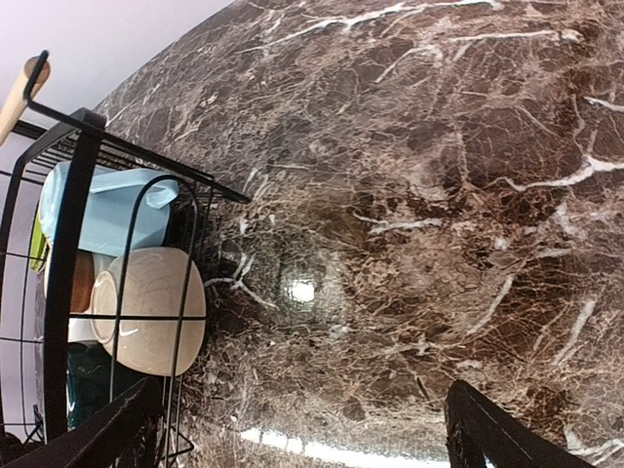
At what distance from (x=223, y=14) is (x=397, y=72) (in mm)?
294

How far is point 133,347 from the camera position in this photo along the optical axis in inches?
8.33

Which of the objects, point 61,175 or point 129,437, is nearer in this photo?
point 129,437

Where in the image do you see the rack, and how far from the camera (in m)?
(63, 293), 0.139 m

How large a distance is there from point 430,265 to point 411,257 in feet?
0.042

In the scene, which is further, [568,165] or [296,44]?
[296,44]

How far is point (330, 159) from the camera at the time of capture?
245mm

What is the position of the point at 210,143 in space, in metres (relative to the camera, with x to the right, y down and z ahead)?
(-0.095, -0.093, 0.326)

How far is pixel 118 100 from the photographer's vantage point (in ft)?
1.670

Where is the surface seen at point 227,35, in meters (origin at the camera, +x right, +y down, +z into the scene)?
(-0.094, -0.247, 0.358)

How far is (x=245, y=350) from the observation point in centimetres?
25.4

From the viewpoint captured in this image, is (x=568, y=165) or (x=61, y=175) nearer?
(x=568, y=165)

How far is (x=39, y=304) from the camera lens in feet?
1.974

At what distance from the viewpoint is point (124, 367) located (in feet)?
0.816

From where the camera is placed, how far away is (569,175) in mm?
153

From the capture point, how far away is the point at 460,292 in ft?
0.589

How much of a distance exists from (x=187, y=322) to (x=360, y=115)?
199 mm

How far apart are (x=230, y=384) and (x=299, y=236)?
0.137 m
